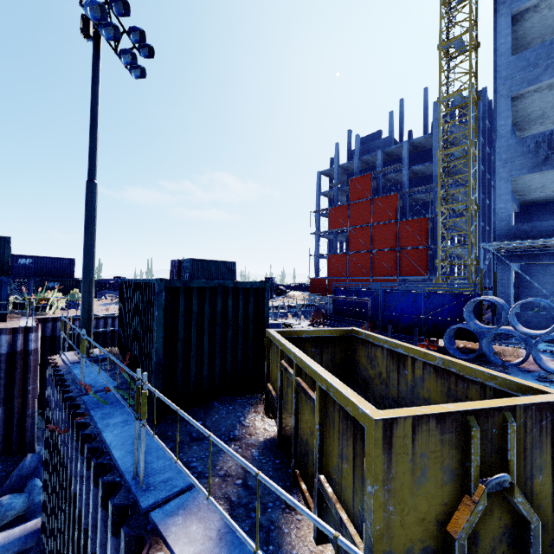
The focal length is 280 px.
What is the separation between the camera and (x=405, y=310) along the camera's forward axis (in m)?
13.1

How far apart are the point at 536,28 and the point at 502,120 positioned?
6333 millimetres

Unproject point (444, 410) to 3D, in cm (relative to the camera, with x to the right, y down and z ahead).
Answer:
(118, 94, 195)

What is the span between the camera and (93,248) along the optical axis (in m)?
9.02

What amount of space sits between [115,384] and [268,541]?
213 inches

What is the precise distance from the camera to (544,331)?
29.7ft

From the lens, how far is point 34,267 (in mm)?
31500

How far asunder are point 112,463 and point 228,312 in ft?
9.88

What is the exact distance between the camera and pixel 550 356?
33.1 feet

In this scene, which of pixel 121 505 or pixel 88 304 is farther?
pixel 88 304

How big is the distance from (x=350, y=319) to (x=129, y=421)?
481 inches

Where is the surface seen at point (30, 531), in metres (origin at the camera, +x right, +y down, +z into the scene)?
(-8.08, 8.34, 9.09)

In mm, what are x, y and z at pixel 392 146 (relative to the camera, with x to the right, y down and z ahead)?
(17548, -19783, 42062)

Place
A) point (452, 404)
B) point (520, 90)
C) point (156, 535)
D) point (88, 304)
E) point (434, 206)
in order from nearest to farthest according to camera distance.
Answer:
point (452, 404), point (156, 535), point (88, 304), point (520, 90), point (434, 206)

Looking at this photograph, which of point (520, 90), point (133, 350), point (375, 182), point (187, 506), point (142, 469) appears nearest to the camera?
point (187, 506)

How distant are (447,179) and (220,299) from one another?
29234 millimetres

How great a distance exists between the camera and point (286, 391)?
411cm

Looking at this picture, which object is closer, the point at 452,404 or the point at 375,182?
the point at 452,404

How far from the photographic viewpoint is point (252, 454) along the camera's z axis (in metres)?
4.13

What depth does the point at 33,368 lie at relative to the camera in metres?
14.9

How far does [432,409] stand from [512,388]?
134 centimetres

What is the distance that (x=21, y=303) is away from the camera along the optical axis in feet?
64.7

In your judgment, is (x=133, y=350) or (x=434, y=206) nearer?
(x=133, y=350)
